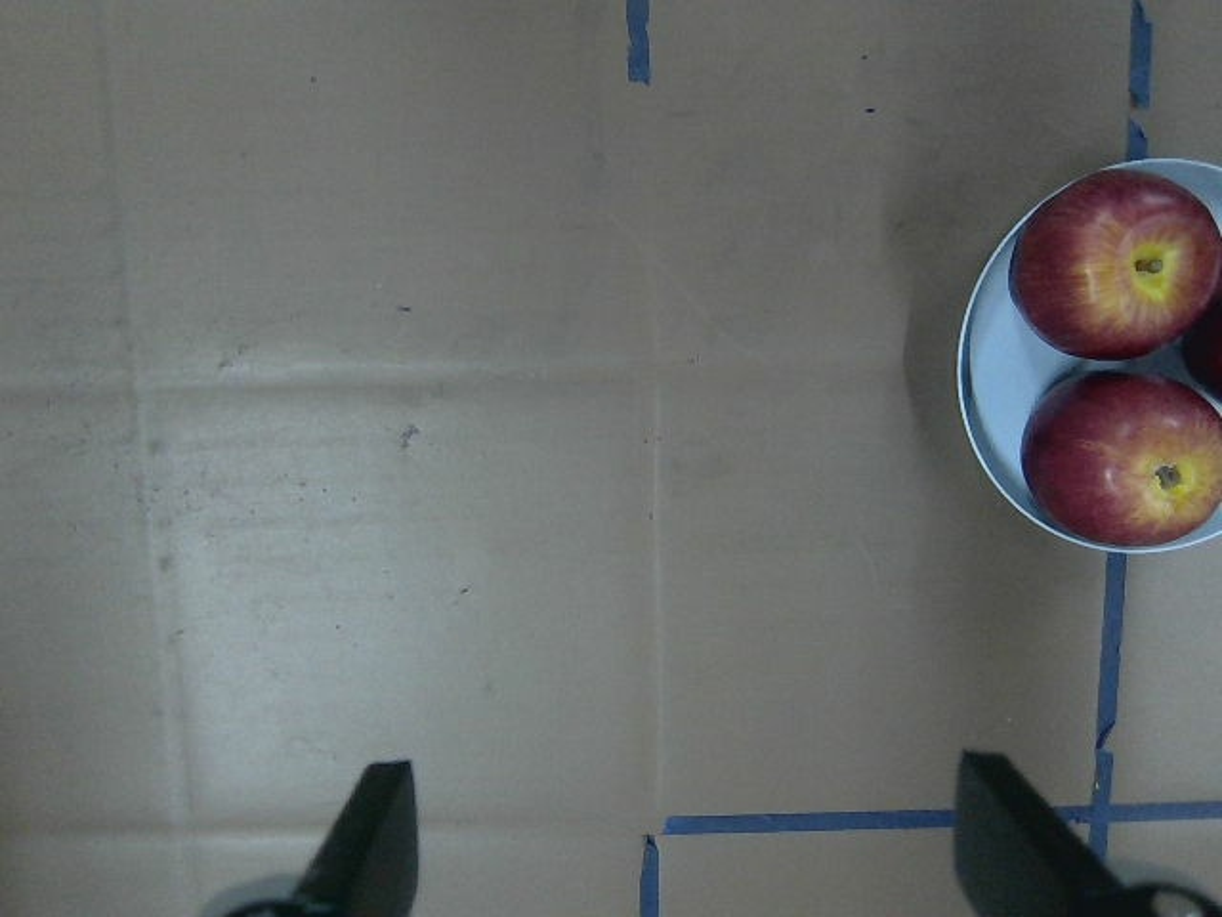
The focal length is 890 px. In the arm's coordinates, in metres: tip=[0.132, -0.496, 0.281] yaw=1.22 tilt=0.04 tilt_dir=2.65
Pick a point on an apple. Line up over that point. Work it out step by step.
Apple: at (1117, 256)
Where the gripper would land: (637, 535)
Gap right in the picture ≈ 0.195 m
Gap up in the picture ≈ 0.121 m
Picture right, in the arm's axes = (cos(yaw), sin(yaw)) = (cos(1.22), sin(1.22)) = (0.344, 0.939)
Picture up, in the arm's axes = (-sin(yaw), cos(yaw)) = (-0.939, 0.344)
Move = gap right * picture right + gap up * picture up = 0.195 * (0.344, 0.939) + 0.121 * (-0.939, 0.344) = (-0.047, 0.225) m
Goal = tip + move = (0.132, -0.496) + (-0.047, 0.225) = (0.085, -0.271) m
Distance to move = sqrt((-0.047)^2 + 0.225^2) = 0.230 m
Lined up already (within 0.02 m)? 0.230 >= 0.02, so no
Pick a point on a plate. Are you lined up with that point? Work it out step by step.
Plate: at (1007, 363)
Where the gripper would land: (637, 535)
Gap right in the picture ≈ 0.179 m
Gap up in the picture ≈ 0.081 m
Picture right, in the arm's axes = (cos(yaw), sin(yaw)) = (cos(1.22), sin(1.22)) = (0.344, 0.939)
Picture up, in the arm's axes = (-sin(yaw), cos(yaw)) = (-0.939, 0.344)
Move = gap right * picture right + gap up * picture up = 0.179 * (0.344, 0.939) + 0.081 * (-0.939, 0.344) = (-0.014, 0.196) m
Goal = tip + move = (0.132, -0.496) + (-0.014, 0.196) = (0.118, -0.300) m
Distance to move = sqrt((-0.014)^2 + 0.196^2) = 0.196 m
Lined up (within 0.02 m)? 0.196 >= 0.02, so no
